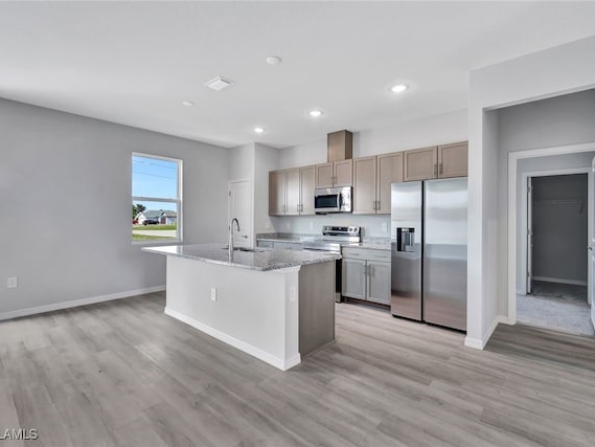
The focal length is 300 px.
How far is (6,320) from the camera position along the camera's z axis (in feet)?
12.1

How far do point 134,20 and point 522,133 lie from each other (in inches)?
160

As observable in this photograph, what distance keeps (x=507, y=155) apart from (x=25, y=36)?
4884mm

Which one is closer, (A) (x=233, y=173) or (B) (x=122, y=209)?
(B) (x=122, y=209)

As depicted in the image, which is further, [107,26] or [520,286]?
[520,286]

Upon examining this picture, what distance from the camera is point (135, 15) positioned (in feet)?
7.06

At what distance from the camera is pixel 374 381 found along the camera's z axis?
231cm

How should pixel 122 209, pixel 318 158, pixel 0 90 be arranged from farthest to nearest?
pixel 318 158, pixel 122 209, pixel 0 90

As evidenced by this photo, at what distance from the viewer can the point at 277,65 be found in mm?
2836

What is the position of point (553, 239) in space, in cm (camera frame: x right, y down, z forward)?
(524, 32, 604)

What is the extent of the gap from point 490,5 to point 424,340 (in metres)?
2.92

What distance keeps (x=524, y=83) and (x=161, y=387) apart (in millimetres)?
3959

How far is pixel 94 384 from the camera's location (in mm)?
2279

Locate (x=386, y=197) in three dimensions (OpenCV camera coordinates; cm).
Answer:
(132, -39, 439)

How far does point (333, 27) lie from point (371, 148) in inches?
111

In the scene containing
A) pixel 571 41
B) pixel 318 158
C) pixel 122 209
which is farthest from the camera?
pixel 318 158

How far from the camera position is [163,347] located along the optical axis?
9.62ft

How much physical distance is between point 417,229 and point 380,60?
1.93 m

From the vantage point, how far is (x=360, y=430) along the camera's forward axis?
5.84 feet

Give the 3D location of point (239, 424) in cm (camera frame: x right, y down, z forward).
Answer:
(-35, 124, 185)

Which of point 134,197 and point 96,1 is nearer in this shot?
point 96,1

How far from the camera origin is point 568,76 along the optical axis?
2455mm

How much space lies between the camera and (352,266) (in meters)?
4.44
